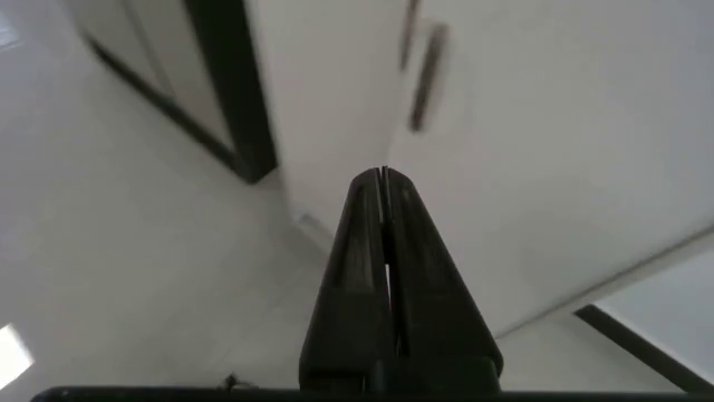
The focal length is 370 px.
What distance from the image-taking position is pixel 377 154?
55.3 cm

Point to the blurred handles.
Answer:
(425, 77)

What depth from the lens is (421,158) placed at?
0.483 meters

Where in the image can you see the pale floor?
(134, 246)

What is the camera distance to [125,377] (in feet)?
3.039
